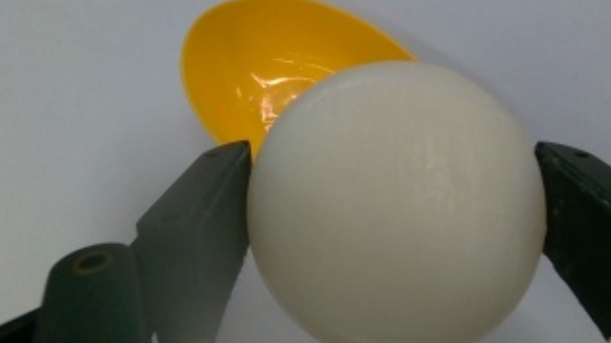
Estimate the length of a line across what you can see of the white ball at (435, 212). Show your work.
Physical size ≈ 5.8 cm
Edge pixels: (250, 212), (543, 212)
Size in the image = 543 − 250 = 293 px
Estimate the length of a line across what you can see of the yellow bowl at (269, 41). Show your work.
Physical size ≈ 7.2 cm
Edge pixels: (193, 104), (345, 14)
Size in the image = √((345 − 193)² + (104 − 14)²) = 177 px
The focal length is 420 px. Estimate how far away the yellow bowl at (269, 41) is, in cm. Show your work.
Distance from the camera = focal length × physical size ÷ size in the image = 420 × 7.2 ÷ 177 = 17.1 cm
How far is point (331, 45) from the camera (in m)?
0.19
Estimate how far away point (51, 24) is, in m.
0.26
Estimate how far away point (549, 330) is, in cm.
17.3
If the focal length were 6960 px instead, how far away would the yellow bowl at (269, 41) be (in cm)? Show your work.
Distance from the camera = focal length × physical size ÷ size in the image = 6960 × 7.2 ÷ 177 = 283.1 cm
